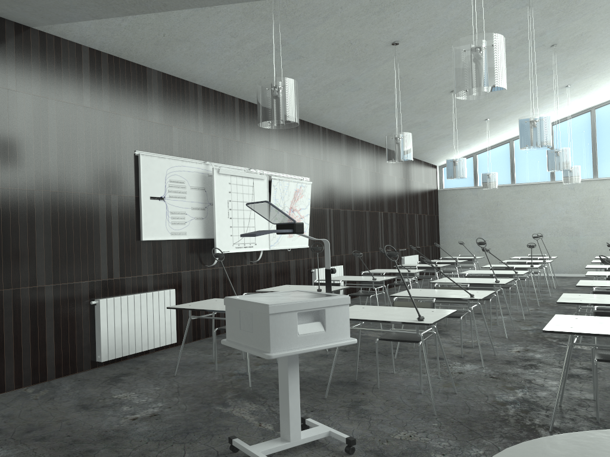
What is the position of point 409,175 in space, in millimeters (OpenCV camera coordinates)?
(2691, -1372, 13598)

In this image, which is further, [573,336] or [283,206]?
[283,206]

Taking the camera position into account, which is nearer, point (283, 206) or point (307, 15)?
point (307, 15)

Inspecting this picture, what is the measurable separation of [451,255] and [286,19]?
1105cm

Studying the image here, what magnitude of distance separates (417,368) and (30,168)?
4003 mm

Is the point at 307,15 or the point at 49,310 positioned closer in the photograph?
the point at 49,310

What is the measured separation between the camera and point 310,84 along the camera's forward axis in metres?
7.75

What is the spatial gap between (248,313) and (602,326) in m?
2.24

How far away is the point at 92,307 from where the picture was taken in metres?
5.28

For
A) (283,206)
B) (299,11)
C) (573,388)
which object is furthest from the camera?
(283,206)

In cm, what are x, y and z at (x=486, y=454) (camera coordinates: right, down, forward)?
(105, 131, 306)

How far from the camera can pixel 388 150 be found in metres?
7.02

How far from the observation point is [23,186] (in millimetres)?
4701

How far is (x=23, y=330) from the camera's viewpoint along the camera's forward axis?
15.3ft

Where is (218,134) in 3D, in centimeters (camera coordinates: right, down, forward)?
(-116, -126, 708)

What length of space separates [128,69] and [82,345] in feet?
9.80

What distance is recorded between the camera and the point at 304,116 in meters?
8.90

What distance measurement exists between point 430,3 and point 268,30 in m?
2.06

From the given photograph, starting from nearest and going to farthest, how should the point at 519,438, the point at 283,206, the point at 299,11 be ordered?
the point at 519,438
the point at 299,11
the point at 283,206

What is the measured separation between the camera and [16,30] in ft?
15.6

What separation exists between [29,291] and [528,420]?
4.20 m

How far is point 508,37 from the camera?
8059mm

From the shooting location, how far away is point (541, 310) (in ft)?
27.2
